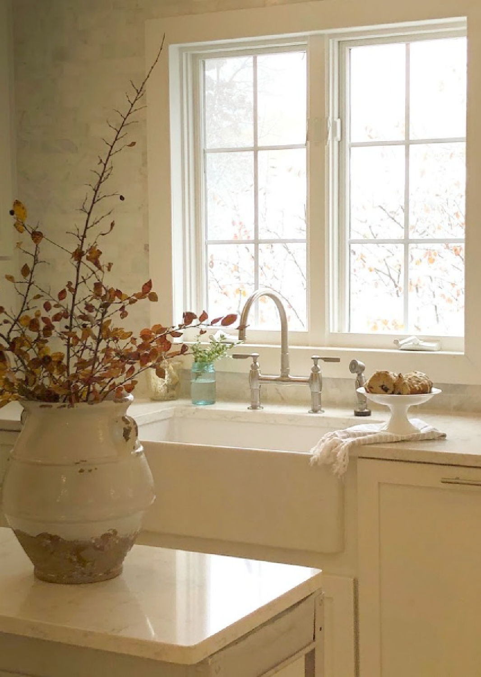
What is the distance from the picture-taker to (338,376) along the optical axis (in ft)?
11.2

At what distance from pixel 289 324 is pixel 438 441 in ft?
3.36

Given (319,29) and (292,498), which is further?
(319,29)

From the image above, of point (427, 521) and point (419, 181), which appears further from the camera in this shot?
point (419, 181)

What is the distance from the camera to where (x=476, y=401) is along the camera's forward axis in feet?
10.6

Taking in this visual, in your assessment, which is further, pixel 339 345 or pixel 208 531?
pixel 339 345

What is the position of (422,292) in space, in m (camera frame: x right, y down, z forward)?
(0.63, -0.16, 3.39)

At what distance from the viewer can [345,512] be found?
274cm

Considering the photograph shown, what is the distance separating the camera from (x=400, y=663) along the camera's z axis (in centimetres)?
270

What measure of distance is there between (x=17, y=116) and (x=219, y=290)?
108 cm

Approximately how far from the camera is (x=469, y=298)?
318 centimetres

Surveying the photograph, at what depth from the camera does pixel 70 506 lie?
144 centimetres

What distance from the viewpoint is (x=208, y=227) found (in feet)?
12.3

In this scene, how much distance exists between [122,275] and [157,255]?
184 millimetres

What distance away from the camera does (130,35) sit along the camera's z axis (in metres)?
3.67

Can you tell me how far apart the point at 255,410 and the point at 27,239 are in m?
1.28

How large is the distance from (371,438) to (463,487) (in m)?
0.28

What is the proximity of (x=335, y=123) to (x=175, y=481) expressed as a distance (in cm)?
139

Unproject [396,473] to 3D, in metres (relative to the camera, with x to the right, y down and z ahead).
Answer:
(0.42, 0.37, 2.66)

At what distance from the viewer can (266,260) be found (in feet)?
12.0

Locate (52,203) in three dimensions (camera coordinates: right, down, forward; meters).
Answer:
(-0.75, -0.53, 3.88)
